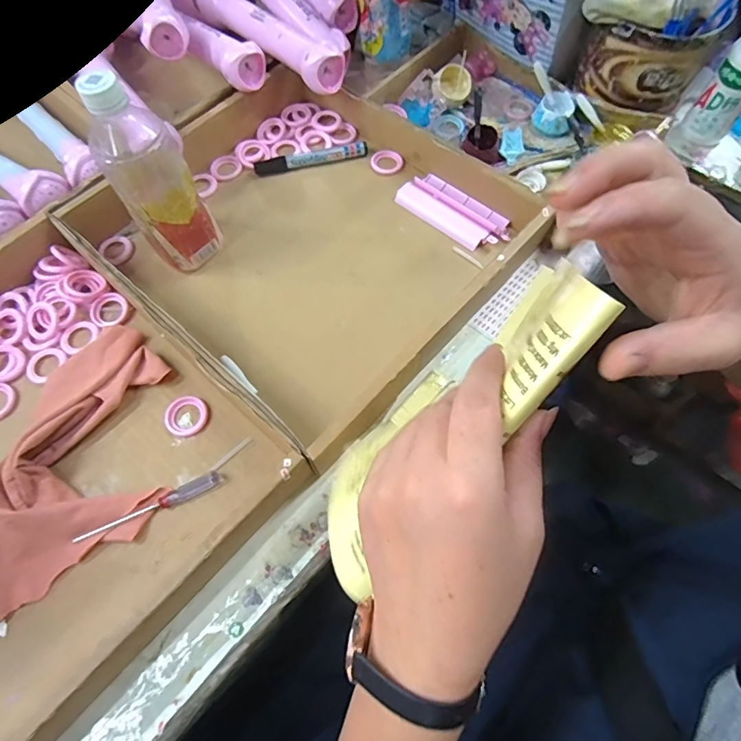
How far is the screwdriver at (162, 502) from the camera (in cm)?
39.0
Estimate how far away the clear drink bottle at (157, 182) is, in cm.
42.2
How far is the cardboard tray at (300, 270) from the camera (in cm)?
48.5
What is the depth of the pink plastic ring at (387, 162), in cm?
55.7
